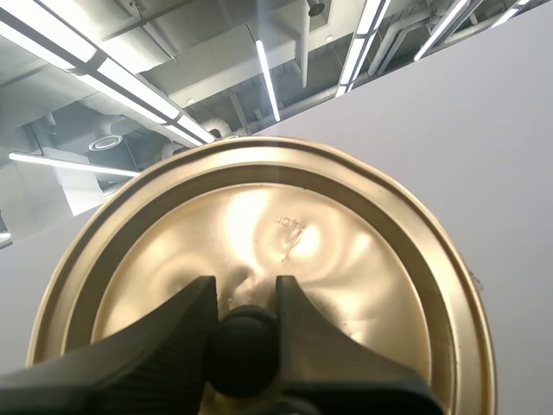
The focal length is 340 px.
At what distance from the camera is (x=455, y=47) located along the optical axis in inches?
13.63

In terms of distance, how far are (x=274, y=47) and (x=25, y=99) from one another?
1481mm

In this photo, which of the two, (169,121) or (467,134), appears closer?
(467,134)

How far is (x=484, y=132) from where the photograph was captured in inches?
12.10

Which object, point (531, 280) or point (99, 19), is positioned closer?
point (531, 280)

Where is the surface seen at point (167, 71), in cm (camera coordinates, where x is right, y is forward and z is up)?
(-70.3, 207.1, 81.1)

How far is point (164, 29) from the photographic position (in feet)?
5.541

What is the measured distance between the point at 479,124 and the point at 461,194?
0.073 m

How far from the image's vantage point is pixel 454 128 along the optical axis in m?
0.314

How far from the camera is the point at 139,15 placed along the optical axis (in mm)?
1538

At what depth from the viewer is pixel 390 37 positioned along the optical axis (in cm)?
260.9

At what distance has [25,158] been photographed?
7.023 feet

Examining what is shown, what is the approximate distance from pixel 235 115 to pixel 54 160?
145.3 cm

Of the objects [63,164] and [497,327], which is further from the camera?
[63,164]

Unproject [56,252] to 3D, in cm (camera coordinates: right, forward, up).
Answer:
(-24.5, 36.4, -5.4)

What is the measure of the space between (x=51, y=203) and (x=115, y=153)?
0.646m

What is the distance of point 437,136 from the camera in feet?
1.035
